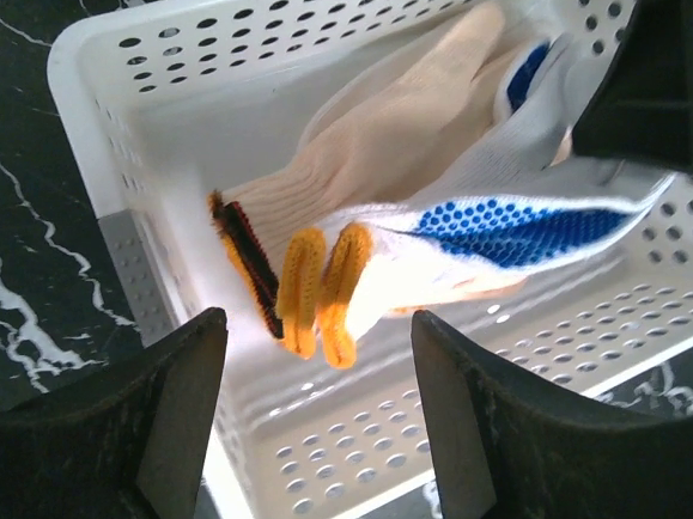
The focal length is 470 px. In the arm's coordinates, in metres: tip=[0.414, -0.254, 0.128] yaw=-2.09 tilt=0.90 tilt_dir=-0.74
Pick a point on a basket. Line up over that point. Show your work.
Basket: pixel (188, 95)
Where the gripper would land: (308, 315)
Offset right in the picture ≈ -0.043 m
Offset up in the picture ≈ 0.103 m
Picture right, in the arm's axes = (cos(yaw), sin(yaw)) = (cos(-2.09), sin(-2.09)) = (-0.496, -0.868)
Picture up, in the arm's axes = (-sin(yaw), cos(yaw)) = (0.868, -0.496)
Move = offset right · picture right + offset up · picture up = -0.043 · (-0.496, -0.868) + 0.103 · (0.868, -0.496) = (0.111, -0.014) m
New position = tip + move = (0.414, -0.254) + (0.111, -0.014) = (0.525, -0.268) m
Distance to move = √(0.111² + (-0.014)²) = 0.112 m
Lined up before moving (within 0.02 m)? 0.112 ≥ 0.02, so no
